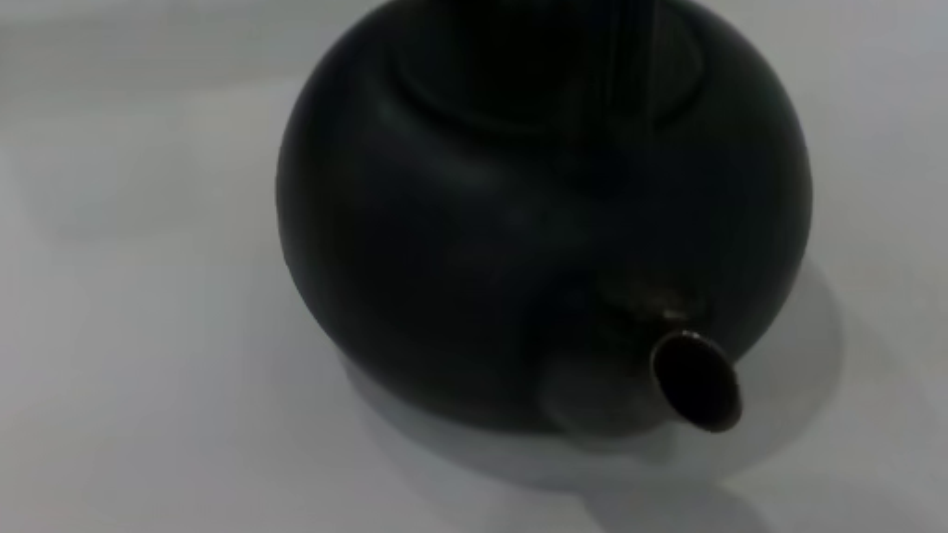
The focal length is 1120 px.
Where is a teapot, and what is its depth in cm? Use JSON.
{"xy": [546, 179], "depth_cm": 23.9}
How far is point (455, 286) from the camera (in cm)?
24.6
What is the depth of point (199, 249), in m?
0.353
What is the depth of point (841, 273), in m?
0.334
